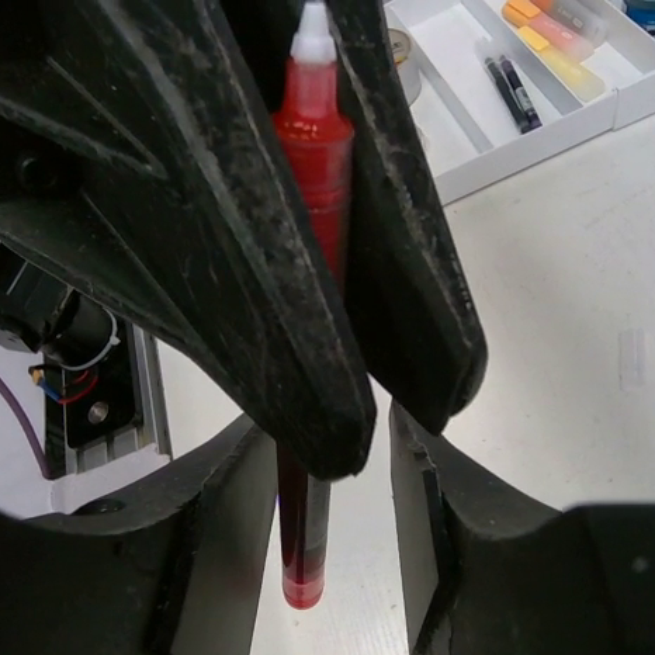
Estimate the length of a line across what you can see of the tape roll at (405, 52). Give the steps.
Actual size: about 7.4 cm
Edge pixels: (397, 29), (415, 99)
Apparent size = sqrt((415 - 397)^2 + (99 - 29)^2) = 72 px
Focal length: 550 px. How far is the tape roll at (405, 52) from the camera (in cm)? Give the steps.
Distance from the camera = focal length * actual size / apparent size = 550 * 7.4 / 72 = 56.5 cm
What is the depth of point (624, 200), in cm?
43.9
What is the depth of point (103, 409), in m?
0.479
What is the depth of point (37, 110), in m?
0.071
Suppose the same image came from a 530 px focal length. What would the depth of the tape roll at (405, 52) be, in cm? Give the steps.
Distance from the camera = focal length * actual size / apparent size = 530 * 7.4 / 72 = 54.5 cm
